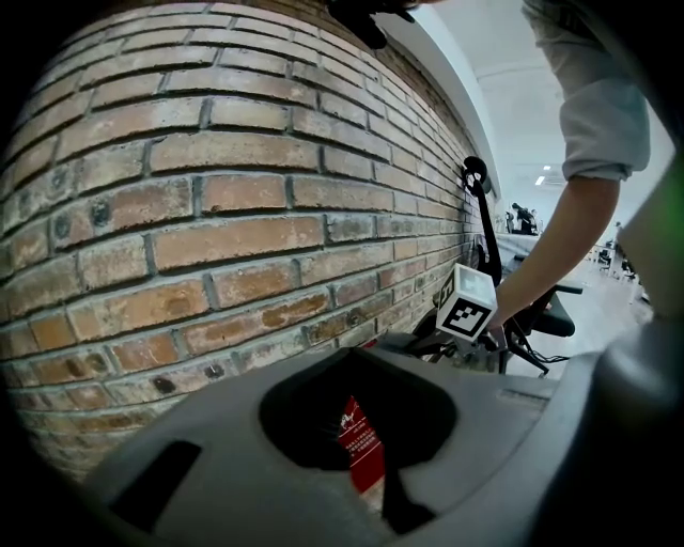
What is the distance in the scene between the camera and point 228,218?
168 millimetres

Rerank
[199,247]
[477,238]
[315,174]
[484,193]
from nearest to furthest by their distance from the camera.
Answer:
[199,247], [315,174], [484,193], [477,238]

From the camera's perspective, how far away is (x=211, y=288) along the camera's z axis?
0.168m

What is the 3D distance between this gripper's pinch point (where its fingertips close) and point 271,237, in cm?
17.6

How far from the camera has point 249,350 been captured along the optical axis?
0.684 ft

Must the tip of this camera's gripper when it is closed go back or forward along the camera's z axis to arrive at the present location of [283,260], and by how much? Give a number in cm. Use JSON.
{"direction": "forward", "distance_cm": 11.3}

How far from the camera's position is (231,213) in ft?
0.557

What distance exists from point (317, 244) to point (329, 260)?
0.036m

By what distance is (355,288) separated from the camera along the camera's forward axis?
32.0 centimetres

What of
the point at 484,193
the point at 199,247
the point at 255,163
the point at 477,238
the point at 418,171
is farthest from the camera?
the point at 477,238

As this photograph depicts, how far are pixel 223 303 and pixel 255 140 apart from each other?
0.222 meters

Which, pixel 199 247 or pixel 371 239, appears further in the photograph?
pixel 371 239

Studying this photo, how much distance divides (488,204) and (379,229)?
594mm

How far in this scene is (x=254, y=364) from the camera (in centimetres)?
21.6

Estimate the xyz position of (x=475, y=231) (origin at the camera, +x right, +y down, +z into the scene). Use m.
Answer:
(0.956, -0.295, 0.977)

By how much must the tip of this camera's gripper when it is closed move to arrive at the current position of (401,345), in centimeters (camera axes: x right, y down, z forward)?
(10.6, 9.7, 18.9)

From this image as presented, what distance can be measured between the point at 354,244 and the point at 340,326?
16.4 cm

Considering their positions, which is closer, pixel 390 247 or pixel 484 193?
pixel 390 247

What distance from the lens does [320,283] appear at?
268 mm

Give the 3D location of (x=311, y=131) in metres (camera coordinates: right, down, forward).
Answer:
(-0.052, -0.222, 0.207)

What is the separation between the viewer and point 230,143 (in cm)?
14.7

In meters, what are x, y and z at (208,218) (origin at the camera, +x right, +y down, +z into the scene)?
(-0.162, -0.063, 0.154)

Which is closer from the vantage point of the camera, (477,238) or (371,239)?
(371,239)

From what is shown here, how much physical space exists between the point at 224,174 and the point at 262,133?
7.9 cm

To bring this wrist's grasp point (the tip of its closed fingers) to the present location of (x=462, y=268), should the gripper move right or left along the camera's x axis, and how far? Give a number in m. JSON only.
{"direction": "right", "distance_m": 0.169}

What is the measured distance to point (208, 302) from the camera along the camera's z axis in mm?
168

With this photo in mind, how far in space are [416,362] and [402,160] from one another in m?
0.444
